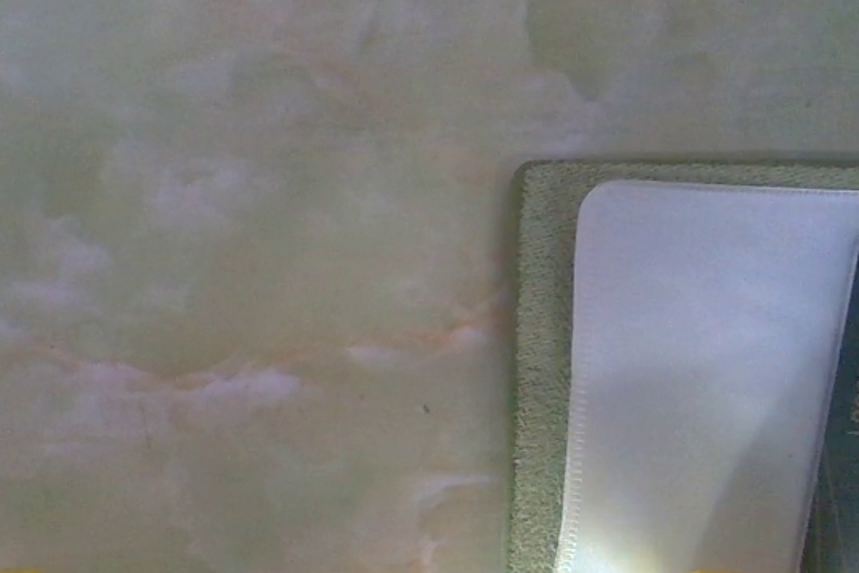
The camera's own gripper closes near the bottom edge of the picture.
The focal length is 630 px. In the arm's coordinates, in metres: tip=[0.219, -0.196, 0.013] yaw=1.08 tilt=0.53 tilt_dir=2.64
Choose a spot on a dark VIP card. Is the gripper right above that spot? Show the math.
Dark VIP card: pixel (834, 549)
Going straight down, the gripper lands at: (359, 560)
Gap right in the picture ≈ 0.071 m
Gap up in the picture ≈ 0.004 m
Picture right, in the arm's axes = (cos(yaw), sin(yaw)) = (cos(1.08), sin(1.08)) = (0.471, 0.882)
Picture up, in the arm's axes = (-sin(yaw), cos(yaw)) = (-0.882, 0.471)
Move = gap right * picture right + gap up * picture up = 0.071 * (0.471, 0.882) + 0.004 * (-0.882, 0.471) = (0.030, 0.065) m
New position = tip + move = (0.219, -0.196) + (0.030, 0.065) = (0.249, -0.131) m
Distance to move = sqrt(0.030^2 + 0.065^2) = 0.072 m
Lined up (within 0.02 m)? 0.072 >= 0.02, so no
